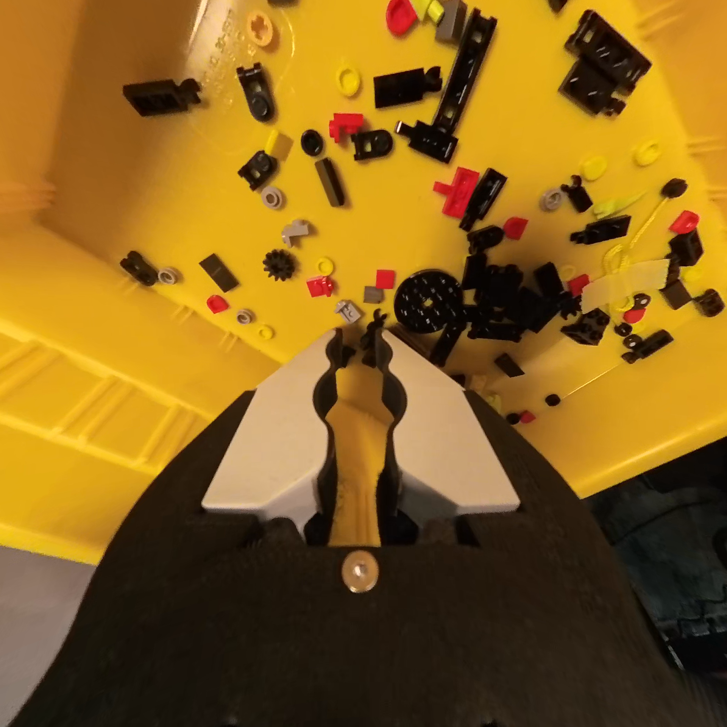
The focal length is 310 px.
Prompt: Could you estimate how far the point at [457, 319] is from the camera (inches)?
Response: Depth: 6.0 in.

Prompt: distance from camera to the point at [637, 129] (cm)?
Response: It's about 11.0 cm away.

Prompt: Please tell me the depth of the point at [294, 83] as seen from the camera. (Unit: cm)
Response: It's 10.1 cm away.

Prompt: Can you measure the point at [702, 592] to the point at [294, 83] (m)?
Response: Just about 2.606 m.

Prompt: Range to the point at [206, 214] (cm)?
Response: Roughly 12.4 cm from the viewpoint.

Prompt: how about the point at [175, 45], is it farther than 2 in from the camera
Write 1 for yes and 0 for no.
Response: 1

